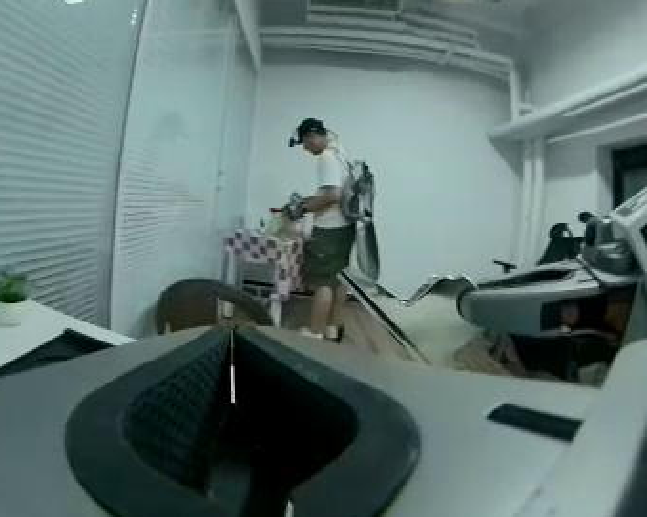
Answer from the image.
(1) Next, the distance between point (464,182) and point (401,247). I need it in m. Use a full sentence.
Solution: In the real scene, point (464,182) and point (401,247) are separated by 1.02 metres, point to point.
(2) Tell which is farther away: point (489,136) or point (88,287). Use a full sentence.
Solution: Out of point (489,136) and point (88,287), the one further from the camera is point (489,136).
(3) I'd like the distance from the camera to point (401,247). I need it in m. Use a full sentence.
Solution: In camera coordinates, point (401,247) has a depth of 3.24 metres.
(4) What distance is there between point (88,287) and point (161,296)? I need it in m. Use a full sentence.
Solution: From point (88,287) to point (161,296) it is 0.41 metres.
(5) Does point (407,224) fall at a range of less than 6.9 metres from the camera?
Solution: yes
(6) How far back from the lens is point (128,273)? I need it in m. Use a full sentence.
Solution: In camera coordinates, point (128,273) has a depth of 0.80 metres.
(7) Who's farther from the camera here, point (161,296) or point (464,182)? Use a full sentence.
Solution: Comparing point (464,182) and point (161,296), the more distant object is point (464,182).
